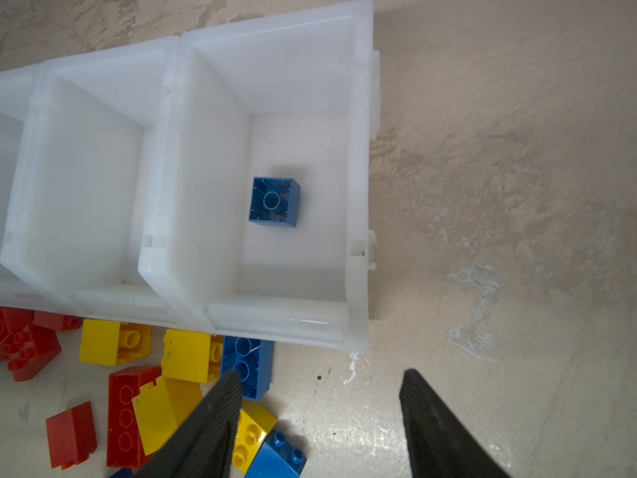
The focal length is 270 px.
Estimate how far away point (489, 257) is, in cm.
18.3
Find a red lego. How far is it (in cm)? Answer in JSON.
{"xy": [72, 439], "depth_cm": 23.5}
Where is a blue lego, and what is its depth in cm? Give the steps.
Location: (274, 210)
Edge pixels: (251, 199), (298, 203)
Apparent size = √((298 - 251)² + (203 - 199)²) = 47 px
True size ≈ 3.6 cm
Depth = focal length · true size / apparent size = 270 · 3.6 / 47 = 20.7 cm
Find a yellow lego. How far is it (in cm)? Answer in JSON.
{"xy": [114, 342], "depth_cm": 21.5}
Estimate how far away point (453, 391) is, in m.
0.179
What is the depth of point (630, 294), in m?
0.163
